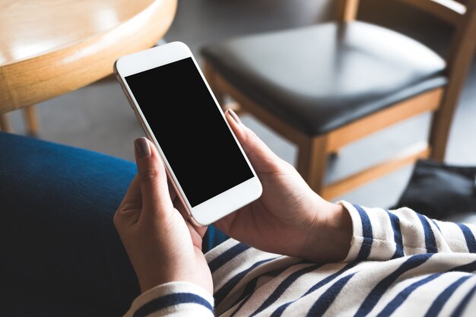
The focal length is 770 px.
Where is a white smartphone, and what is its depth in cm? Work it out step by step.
Location: (188, 131)
Endpoints: (143, 51), (233, 210)
Size in the image = √((233 − 143)² + (210 − 51)²) = 183 px
Physical size ≈ 13.0 cm
Distance from the camera = focal length × physical size ÷ size in the image = 770 × 13.0 ÷ 183 = 54.7 cm
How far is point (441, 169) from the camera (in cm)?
73.4
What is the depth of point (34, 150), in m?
0.627
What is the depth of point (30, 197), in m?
0.591
